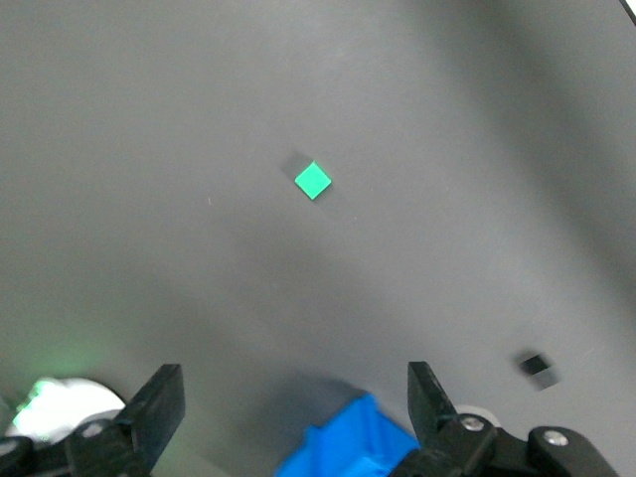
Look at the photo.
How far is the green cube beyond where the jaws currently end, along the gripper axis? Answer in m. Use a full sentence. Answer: Along the tool axis, the green cube sits beyond the tool tip by 0.361m.
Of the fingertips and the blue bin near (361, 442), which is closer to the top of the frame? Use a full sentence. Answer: The fingertips are closer to the top edge than the blue bin near (361, 442).
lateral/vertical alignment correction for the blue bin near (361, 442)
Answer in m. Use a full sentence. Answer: The alignment correction needed for the blue bin in the tool frame is 0.067m to the right and 0.254m down.
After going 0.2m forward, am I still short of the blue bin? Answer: yep
